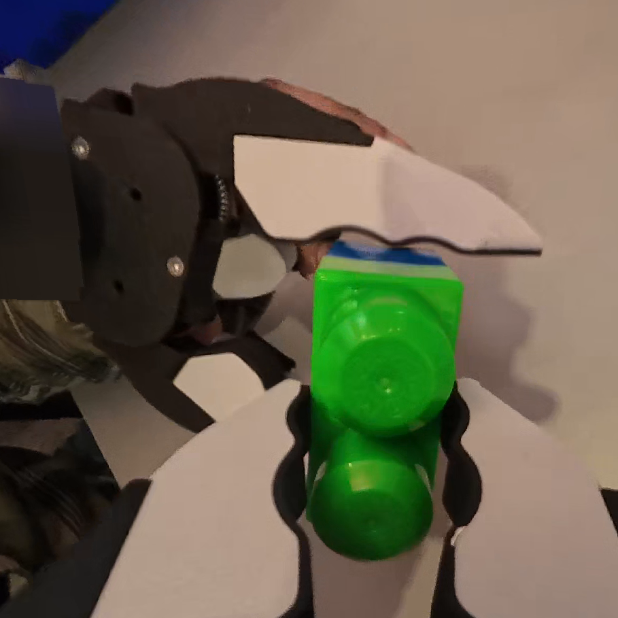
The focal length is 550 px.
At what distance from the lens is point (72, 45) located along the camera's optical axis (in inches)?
20.36

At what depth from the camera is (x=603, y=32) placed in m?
0.346

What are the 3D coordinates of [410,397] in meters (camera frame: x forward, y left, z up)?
(0.098, -0.019, -0.017)

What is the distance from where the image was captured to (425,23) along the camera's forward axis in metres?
0.394

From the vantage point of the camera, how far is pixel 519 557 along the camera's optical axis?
0.070 m

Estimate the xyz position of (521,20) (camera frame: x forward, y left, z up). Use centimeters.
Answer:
(36.8, -13.4, 17.0)

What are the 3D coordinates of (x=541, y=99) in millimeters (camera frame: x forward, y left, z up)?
(357, -147, 123)

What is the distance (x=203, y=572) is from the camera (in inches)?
2.85

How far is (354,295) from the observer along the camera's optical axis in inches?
4.51

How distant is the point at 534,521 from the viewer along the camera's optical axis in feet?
0.252

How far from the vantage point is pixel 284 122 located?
169 mm

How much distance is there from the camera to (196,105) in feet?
0.579
